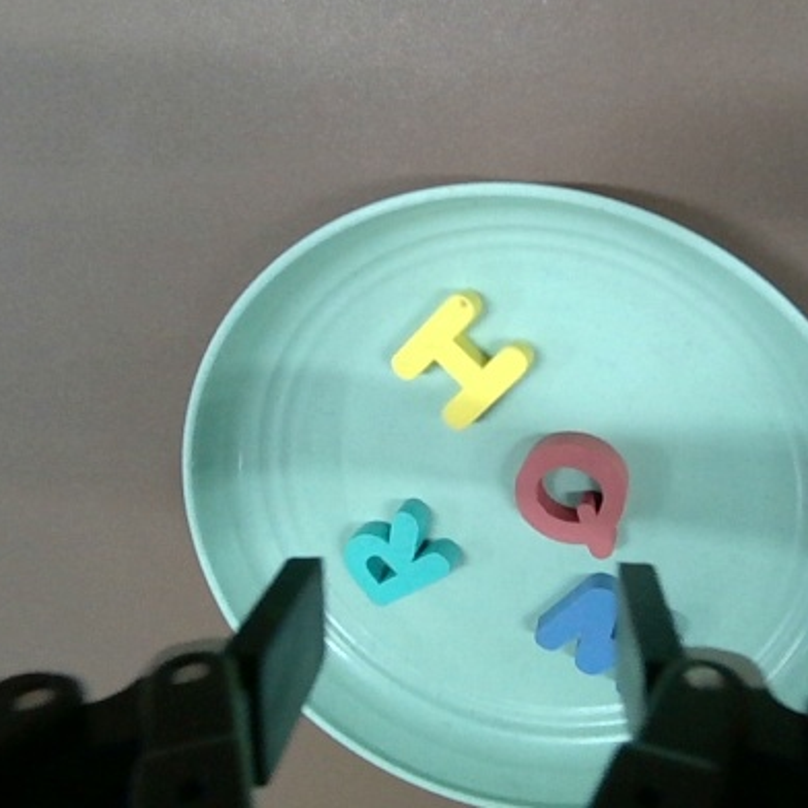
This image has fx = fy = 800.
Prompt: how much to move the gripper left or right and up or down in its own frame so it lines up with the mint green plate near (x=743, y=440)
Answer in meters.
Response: right: 0.072 meters / up: 0.024 meters

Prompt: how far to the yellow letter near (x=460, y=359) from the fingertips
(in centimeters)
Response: 8.0 centimeters

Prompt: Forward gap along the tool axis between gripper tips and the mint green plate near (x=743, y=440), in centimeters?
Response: 6.0 centimeters

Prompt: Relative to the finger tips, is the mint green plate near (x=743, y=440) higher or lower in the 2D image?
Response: higher

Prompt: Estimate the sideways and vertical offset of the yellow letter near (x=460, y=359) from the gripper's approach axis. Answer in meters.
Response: left: 0.006 meters / up: 0.046 meters

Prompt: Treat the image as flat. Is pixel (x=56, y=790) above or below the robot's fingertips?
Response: below

